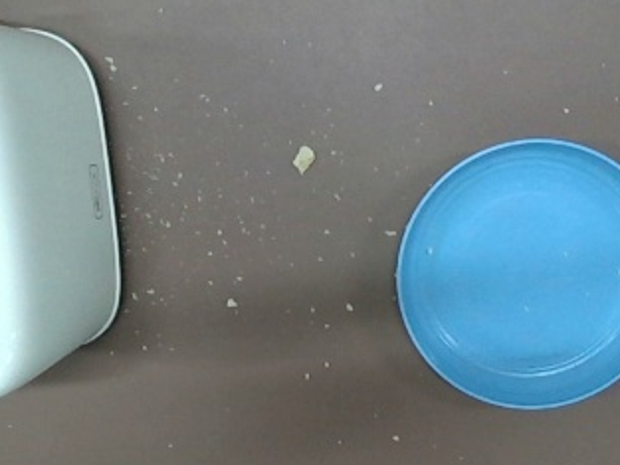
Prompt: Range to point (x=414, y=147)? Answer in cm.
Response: 56.2cm, roughly.

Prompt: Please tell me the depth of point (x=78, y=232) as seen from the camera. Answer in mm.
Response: It's about 515mm away.

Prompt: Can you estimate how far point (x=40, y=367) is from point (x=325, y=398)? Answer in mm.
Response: My estimate is 217mm.

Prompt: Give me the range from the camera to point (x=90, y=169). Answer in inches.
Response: That's 21.3in.

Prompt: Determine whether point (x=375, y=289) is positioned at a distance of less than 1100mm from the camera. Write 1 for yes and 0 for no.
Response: 1

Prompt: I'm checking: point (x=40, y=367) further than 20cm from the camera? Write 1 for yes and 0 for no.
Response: 1

